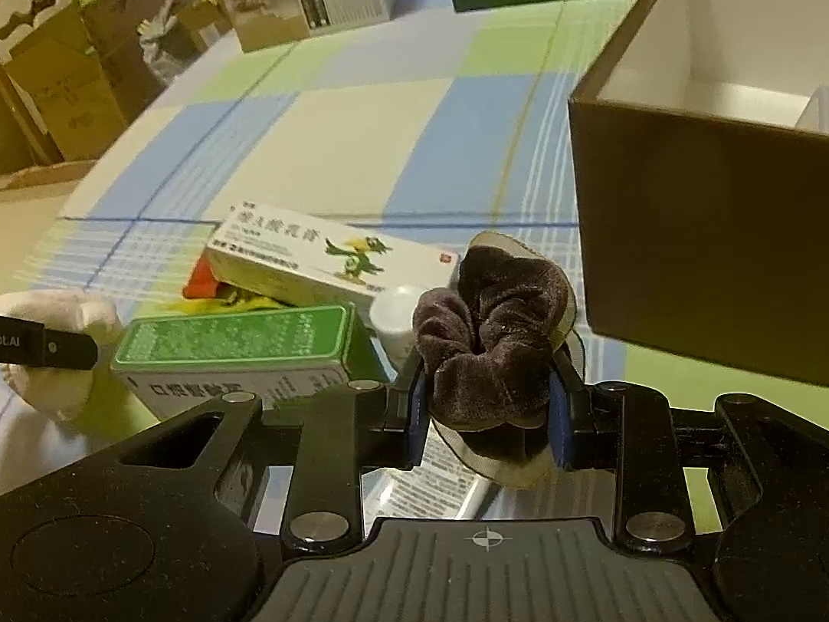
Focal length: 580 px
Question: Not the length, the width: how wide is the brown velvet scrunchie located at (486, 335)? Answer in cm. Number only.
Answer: 3.2

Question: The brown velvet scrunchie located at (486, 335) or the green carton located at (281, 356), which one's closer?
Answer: brown velvet scrunchie

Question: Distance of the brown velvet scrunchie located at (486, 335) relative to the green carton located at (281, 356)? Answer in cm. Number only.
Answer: 11.0

